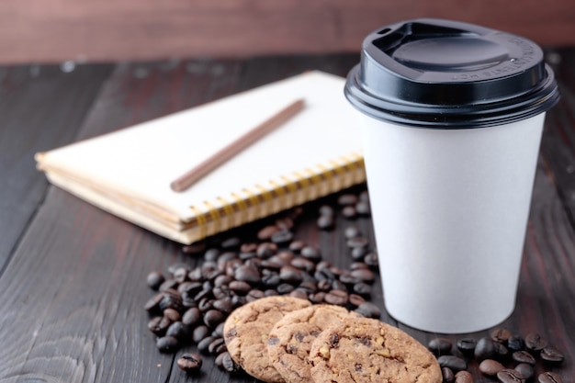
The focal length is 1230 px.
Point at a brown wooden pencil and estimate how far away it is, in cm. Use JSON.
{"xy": [235, 147], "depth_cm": 68.8}
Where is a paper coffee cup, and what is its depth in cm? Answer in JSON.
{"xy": [450, 165], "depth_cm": 52.8}
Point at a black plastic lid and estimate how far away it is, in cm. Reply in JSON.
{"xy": [450, 75], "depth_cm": 50.9}
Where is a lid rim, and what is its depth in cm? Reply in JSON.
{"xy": [454, 110], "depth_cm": 50.7}
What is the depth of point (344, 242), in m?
0.65
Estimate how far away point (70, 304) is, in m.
0.60
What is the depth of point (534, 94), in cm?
51.5
